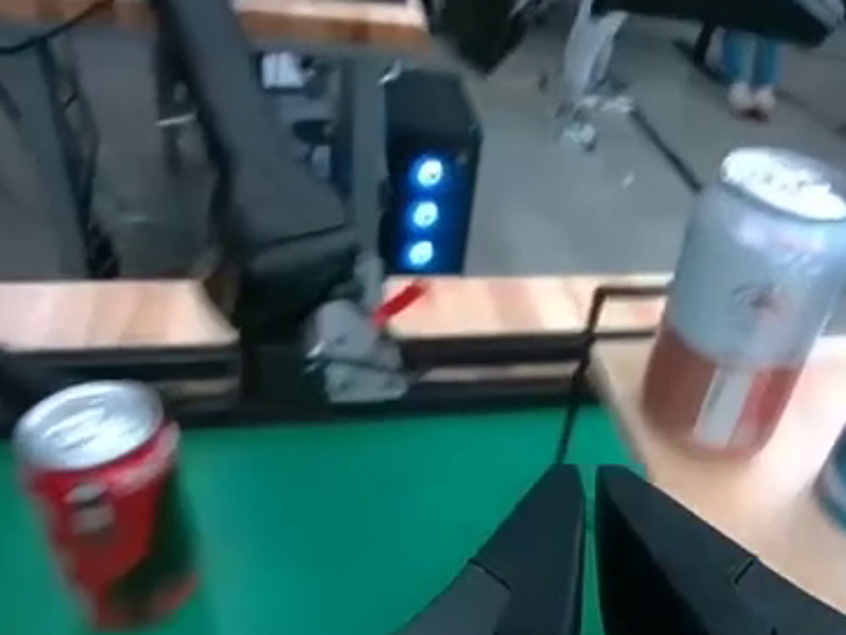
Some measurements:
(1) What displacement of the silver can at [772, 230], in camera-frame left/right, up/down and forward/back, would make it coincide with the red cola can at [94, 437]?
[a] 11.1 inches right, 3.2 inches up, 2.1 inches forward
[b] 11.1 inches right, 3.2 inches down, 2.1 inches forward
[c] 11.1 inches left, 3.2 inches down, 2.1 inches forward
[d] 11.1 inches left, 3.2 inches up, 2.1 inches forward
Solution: c
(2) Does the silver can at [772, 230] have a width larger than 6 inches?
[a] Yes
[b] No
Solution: b
